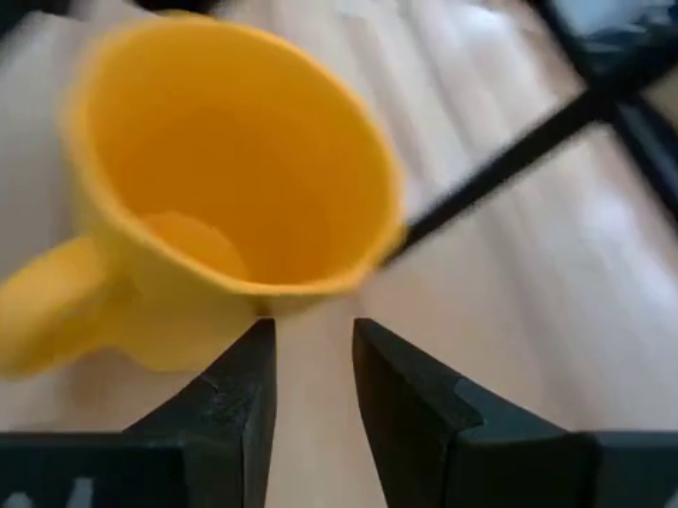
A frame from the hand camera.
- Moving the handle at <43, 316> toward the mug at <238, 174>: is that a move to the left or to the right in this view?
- right
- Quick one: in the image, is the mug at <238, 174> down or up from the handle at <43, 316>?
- up
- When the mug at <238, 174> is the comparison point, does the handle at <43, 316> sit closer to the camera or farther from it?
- closer
